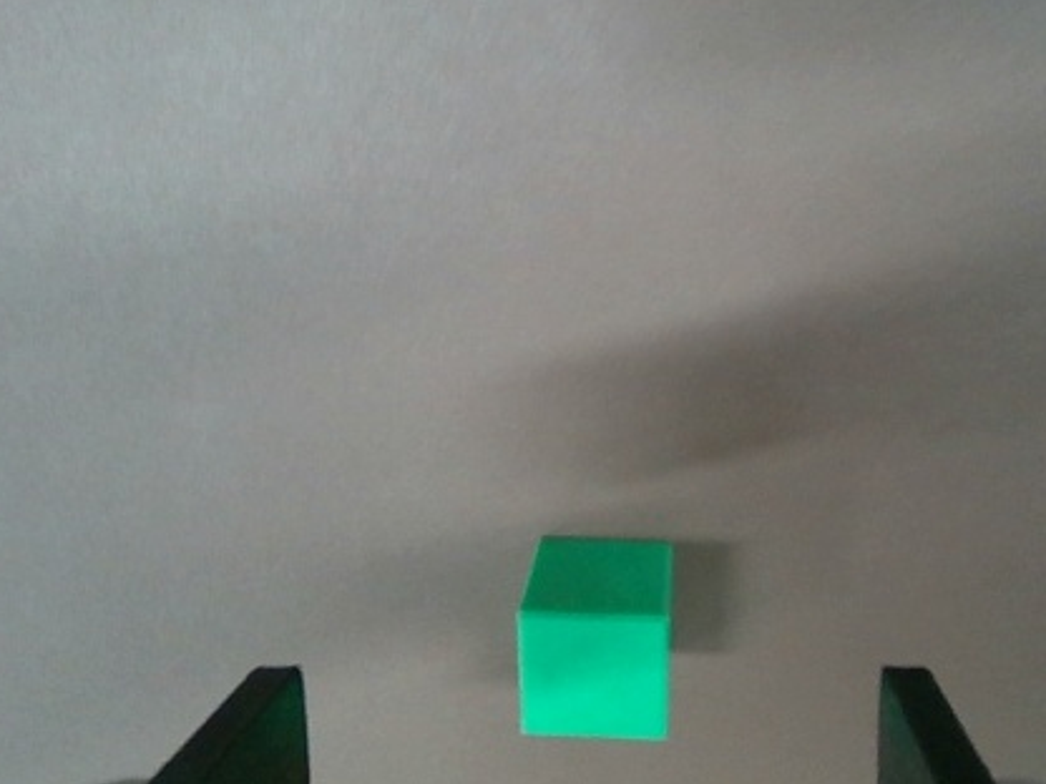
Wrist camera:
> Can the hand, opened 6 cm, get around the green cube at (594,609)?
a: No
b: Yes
b: Yes
